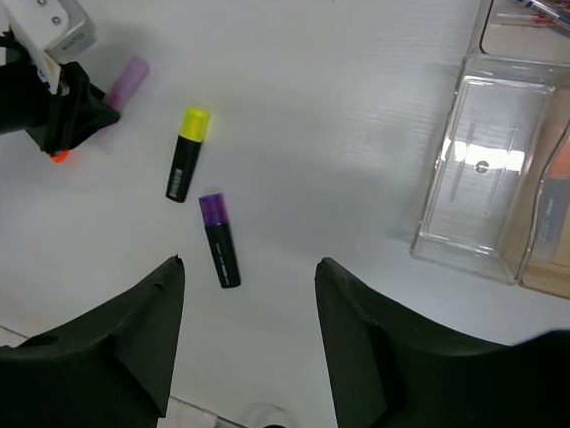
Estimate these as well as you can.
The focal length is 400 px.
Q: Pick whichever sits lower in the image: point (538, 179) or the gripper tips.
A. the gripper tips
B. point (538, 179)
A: A
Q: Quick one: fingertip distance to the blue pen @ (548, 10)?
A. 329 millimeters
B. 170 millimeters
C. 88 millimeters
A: A
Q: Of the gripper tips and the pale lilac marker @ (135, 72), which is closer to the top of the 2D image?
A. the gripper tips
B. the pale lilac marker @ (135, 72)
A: B
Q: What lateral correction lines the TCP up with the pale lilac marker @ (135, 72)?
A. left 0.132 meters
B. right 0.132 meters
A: A
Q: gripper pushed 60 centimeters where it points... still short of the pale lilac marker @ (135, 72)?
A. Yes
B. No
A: B
